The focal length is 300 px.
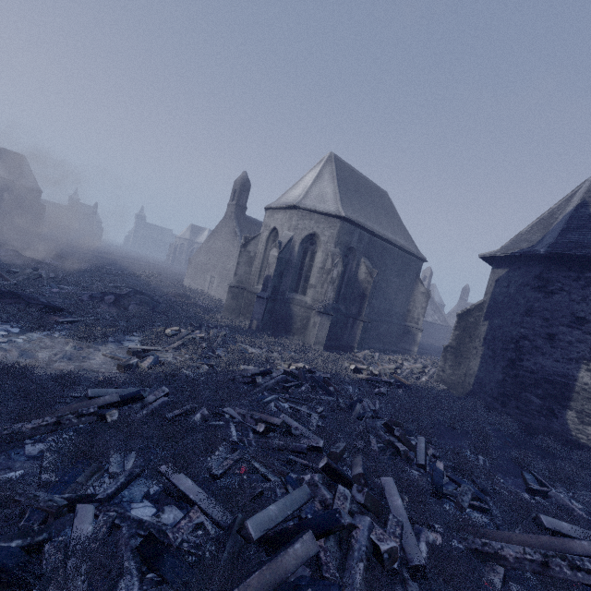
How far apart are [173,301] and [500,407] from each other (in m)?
17.8

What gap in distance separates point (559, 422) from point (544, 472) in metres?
4.41

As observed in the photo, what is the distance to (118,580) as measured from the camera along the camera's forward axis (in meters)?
2.83

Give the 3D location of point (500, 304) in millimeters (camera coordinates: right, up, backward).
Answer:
(9631, -413, -13914)

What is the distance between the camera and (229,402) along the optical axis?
729 centimetres

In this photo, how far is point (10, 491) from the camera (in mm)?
3426

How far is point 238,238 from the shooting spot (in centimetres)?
2750

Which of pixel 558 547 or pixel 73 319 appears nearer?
pixel 558 547

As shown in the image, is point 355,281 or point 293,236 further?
point 355,281

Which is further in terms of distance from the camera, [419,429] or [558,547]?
[419,429]

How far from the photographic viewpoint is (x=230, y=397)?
7430 mm

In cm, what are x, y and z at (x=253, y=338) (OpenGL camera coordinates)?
(-212, -216, -1490)

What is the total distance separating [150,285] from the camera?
26.4m

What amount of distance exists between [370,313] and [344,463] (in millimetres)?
14696

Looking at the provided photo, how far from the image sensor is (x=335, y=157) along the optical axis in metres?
19.2

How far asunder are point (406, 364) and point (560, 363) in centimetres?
722

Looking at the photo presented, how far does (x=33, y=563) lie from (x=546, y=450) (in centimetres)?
1372

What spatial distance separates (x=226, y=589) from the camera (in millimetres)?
3082

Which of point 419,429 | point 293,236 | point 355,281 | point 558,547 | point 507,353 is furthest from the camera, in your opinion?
point 355,281

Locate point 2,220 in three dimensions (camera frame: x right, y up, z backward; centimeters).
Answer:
(-3755, 964, -3784)

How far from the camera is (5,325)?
8.78m

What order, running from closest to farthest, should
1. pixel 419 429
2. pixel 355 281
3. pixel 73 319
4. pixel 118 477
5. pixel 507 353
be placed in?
pixel 118 477
pixel 419 429
pixel 73 319
pixel 507 353
pixel 355 281

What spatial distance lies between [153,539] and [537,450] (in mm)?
12271
